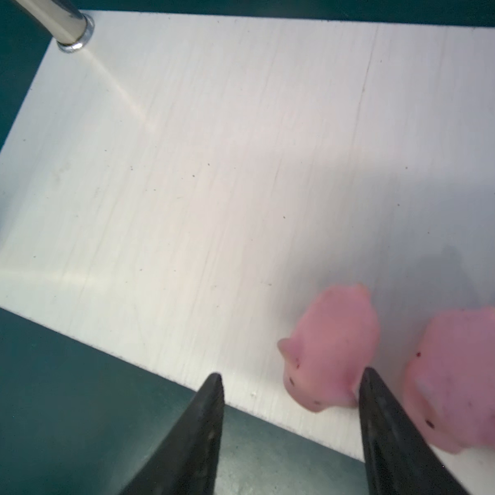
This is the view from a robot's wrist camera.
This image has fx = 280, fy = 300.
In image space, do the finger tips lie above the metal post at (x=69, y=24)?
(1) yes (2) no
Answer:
2
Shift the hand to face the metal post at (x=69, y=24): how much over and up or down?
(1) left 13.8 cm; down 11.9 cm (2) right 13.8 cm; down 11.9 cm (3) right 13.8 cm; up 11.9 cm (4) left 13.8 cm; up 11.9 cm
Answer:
4
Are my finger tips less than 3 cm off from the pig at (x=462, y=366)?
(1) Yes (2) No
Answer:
2
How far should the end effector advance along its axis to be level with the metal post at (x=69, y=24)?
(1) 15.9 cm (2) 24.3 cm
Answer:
1
